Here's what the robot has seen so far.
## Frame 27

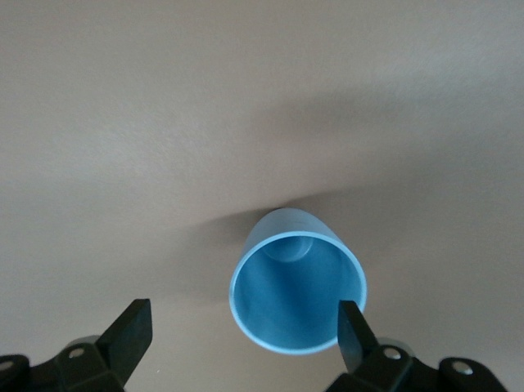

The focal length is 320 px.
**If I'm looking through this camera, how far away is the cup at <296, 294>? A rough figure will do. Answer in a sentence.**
In camera coordinates, the cup at <296, 294> has a depth of 9 inches.

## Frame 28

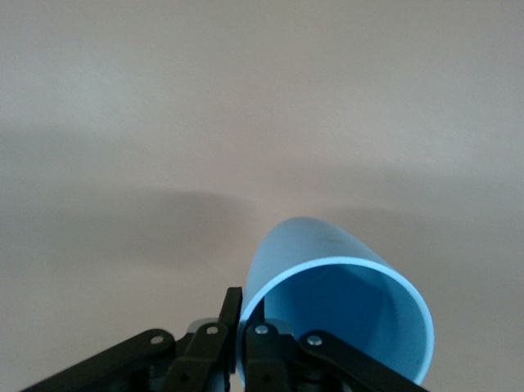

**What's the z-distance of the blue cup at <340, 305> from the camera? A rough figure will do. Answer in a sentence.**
The range from the camera to the blue cup at <340, 305> is 8 inches.

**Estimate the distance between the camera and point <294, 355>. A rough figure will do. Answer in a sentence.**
From the lens, point <294, 355> is about 4 inches away.

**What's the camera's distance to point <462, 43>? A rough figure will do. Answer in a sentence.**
The camera is separated from point <462, 43> by 12 inches.

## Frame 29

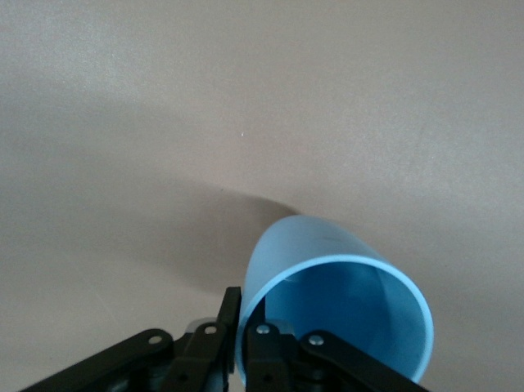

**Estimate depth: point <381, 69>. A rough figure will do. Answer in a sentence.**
Judging by eye, point <381, 69> is 8 inches from the camera.

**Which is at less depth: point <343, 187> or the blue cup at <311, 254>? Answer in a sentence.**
Depth-wise, of point <343, 187> and the blue cup at <311, 254>, the nearer is the blue cup at <311, 254>.

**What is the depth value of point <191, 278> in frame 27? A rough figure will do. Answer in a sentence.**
Along the camera's viewing axis, point <191, 278> in frame 27 is 11 inches out.

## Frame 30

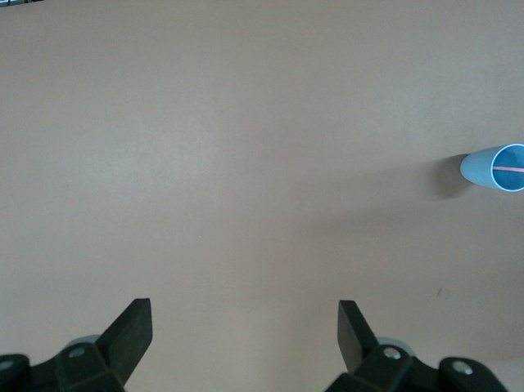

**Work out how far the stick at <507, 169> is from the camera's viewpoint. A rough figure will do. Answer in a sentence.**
In this image, the depth of the stick at <507, 169> is roughly 22 inches.

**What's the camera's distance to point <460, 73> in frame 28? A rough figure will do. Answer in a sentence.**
Along the camera's viewing axis, point <460, 73> in frame 28 is 12 inches out.

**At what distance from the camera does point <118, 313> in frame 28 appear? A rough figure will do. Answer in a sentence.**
Along the camera's viewing axis, point <118, 313> in frame 28 is 13 inches out.

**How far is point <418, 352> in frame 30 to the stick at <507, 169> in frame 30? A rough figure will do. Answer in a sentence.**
As the crow flies, point <418, 352> in frame 30 to the stick at <507, 169> in frame 30 is 16 inches.

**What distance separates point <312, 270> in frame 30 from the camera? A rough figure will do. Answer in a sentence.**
The camera sees point <312, 270> in frame 30 at a depth of 25 inches.

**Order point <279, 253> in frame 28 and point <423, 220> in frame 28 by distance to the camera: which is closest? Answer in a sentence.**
Of point <279, 253> in frame 28 and point <423, 220> in frame 28, the shallower in depth is point <279, 253> in frame 28.

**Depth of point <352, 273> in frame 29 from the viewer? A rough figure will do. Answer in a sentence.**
Point <352, 273> in frame 29 appears at a camera distance of 8 inches.

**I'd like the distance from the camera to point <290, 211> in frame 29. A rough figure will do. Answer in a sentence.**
The camera is separated from point <290, 211> in frame 29 by 9 inches.

